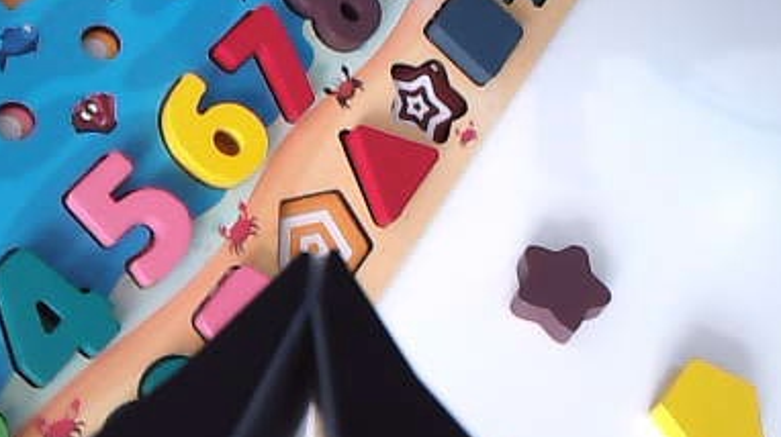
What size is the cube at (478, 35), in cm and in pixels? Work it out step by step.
Physical size ≈ 3.3 cm
Edge pixels: (443, 3), (506, 61)
Size in pixels = √((506 − 443)² + (61 − 3)²) = 86 px
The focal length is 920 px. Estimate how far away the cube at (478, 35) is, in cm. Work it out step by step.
Distance from the camera = focal length × physical size ÷ size in pixels = 920 × 3.3 ÷ 86 = 35.3 cm
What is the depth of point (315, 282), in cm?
10.6
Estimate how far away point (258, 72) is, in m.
0.314
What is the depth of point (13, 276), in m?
0.255
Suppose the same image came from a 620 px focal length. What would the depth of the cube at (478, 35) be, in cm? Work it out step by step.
Distance from the camera = focal length × physical size ÷ size in pixels = 620 × 3.3 ÷ 86 = 23.8 cm
